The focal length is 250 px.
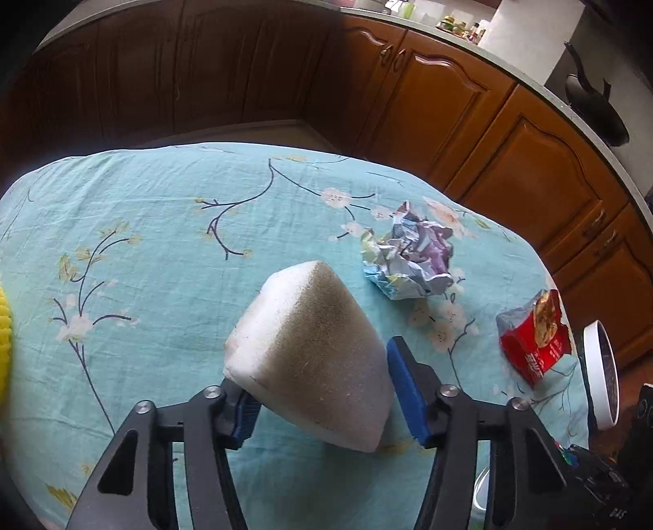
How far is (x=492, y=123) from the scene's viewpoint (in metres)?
0.53

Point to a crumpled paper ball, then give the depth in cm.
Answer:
(412,261), 13.5 cm

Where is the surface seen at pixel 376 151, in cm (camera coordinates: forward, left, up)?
(93.7, -19.0, 52.9)

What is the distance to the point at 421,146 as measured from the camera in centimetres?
77.1

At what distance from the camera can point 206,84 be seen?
0.73 meters

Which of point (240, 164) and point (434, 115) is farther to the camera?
point (434, 115)

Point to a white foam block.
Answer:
(310, 355)

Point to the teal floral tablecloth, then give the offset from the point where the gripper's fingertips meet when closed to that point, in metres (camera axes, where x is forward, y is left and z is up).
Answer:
[163, 261], offset (-0.001, 0.100, 0.046)

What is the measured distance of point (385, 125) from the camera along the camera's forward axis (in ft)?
2.77

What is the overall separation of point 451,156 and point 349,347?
0.84 meters

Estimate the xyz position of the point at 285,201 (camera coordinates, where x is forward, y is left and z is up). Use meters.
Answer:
(0.185, 0.034, 0.060)

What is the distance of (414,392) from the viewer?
8.0 centimetres

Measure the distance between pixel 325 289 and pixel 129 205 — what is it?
168mm

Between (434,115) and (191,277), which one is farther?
(434,115)

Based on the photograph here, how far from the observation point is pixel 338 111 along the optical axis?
3.232ft

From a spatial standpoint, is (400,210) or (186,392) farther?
(400,210)

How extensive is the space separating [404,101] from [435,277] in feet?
3.00

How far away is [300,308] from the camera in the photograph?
0.08 m

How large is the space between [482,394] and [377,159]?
39.31 inches

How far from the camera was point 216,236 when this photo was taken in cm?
15.1
